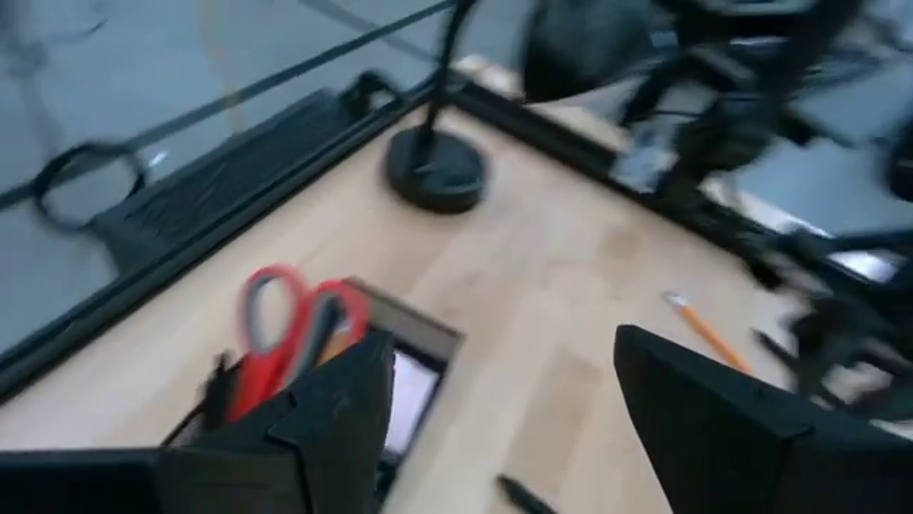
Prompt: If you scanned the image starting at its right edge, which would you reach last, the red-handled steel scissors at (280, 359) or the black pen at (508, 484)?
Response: the red-handled steel scissors

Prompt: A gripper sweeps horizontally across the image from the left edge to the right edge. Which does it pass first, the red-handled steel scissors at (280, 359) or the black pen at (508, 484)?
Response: the red-handled steel scissors

